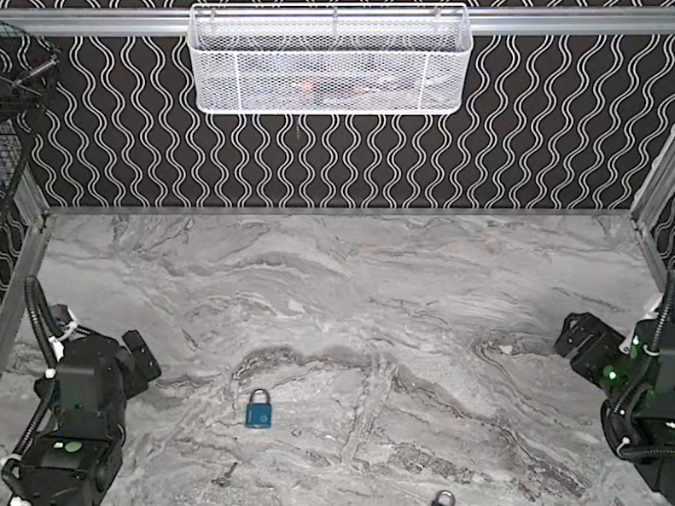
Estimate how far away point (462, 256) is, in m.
1.157
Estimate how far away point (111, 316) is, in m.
1.090
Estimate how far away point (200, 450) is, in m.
0.930
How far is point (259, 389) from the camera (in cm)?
98.1
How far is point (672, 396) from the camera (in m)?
0.657
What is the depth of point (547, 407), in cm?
96.7
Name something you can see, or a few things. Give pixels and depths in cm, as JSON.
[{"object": "white wire mesh basket", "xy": [409, 66], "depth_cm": 95.9}]
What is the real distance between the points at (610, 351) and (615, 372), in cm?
4.1
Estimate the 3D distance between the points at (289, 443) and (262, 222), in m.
0.450
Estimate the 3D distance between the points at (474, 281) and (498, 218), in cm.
17.1
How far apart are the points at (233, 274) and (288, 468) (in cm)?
37.2
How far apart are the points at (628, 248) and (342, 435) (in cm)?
65.2
